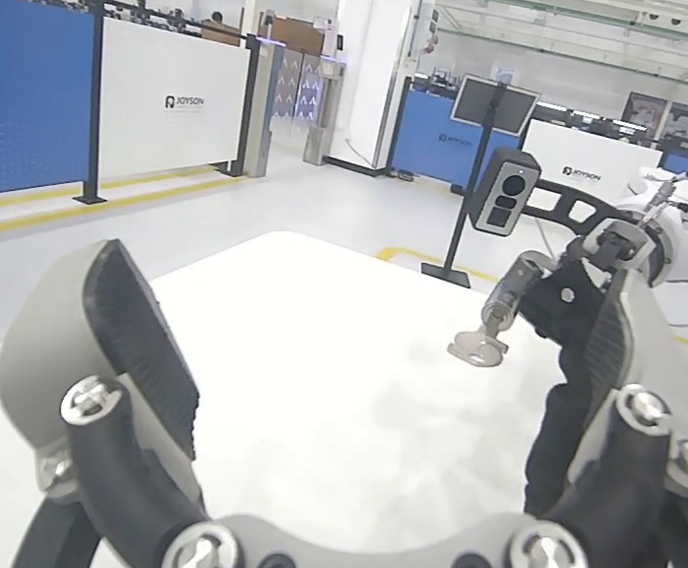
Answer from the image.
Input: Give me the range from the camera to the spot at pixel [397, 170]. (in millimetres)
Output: ~4771 millimetres
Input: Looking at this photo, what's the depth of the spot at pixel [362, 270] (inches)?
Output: ~28.1 inches
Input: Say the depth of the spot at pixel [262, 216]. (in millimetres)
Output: ~3201 millimetres
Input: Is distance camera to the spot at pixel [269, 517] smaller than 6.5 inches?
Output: No
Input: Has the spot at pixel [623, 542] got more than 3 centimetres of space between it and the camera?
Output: Yes
